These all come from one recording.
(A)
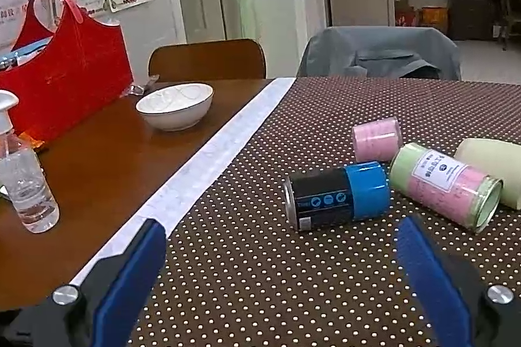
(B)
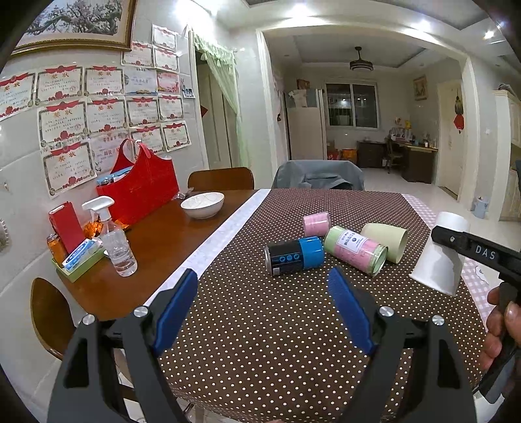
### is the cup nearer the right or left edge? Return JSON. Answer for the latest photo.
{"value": "right"}

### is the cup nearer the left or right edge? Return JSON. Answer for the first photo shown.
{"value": "right"}

